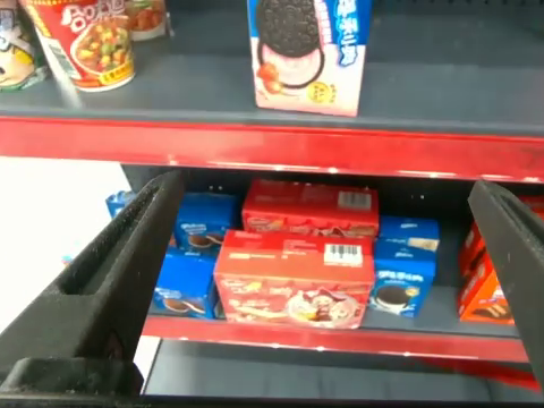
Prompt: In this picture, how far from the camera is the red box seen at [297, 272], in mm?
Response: 561

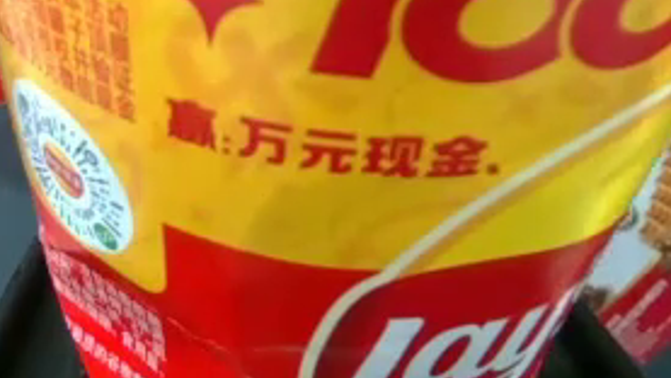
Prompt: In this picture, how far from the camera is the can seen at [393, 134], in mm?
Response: 51

